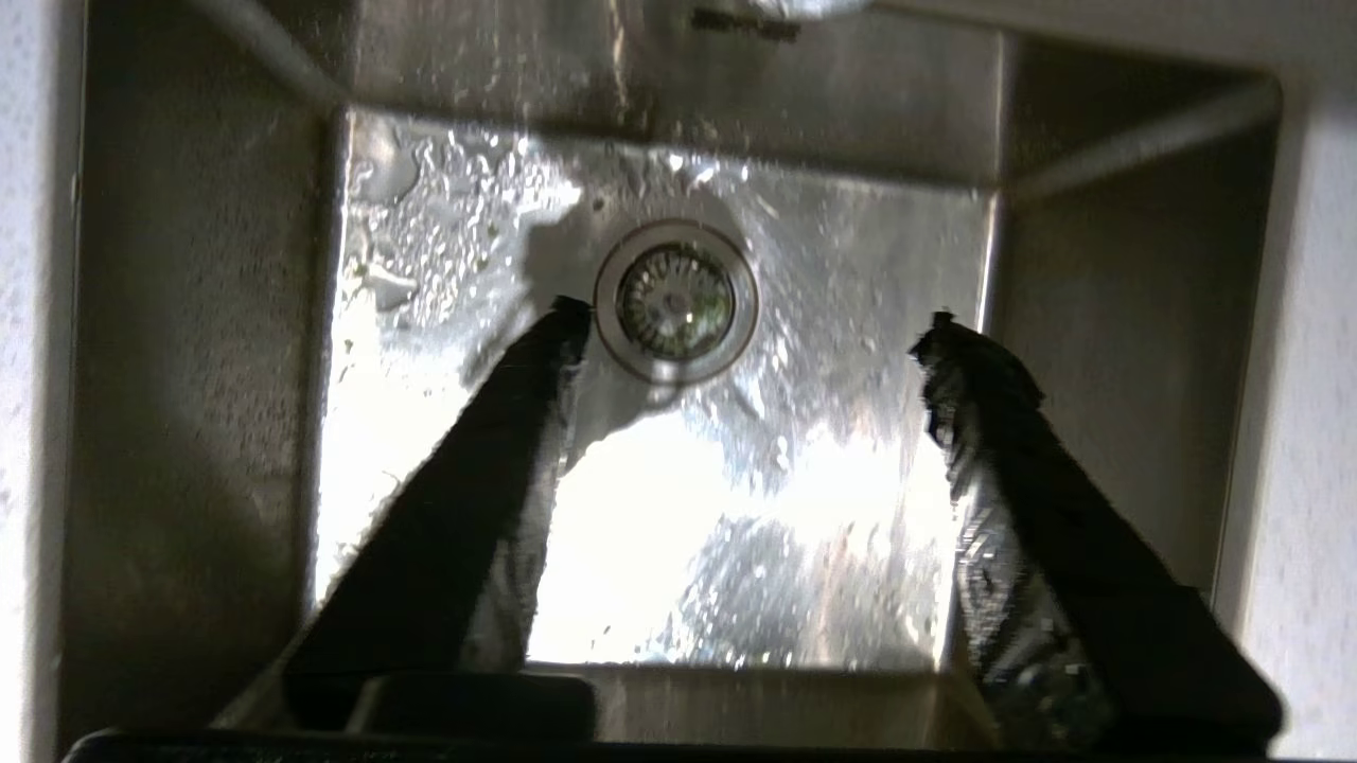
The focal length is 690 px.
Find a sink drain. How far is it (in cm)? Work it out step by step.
Pixel: (675, 300)
Edge pixels: (661, 223), (690, 380)
Size in the image = sqrt((690 - 661)**2 + (380 - 223)**2) = 160 px
Real size ~ 11.5 cm
Distance = focal length * real size / size in the image = 690 * 11.5 / 160 = 49.6 cm
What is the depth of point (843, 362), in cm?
51.7
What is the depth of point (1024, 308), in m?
0.47
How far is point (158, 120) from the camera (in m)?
0.31
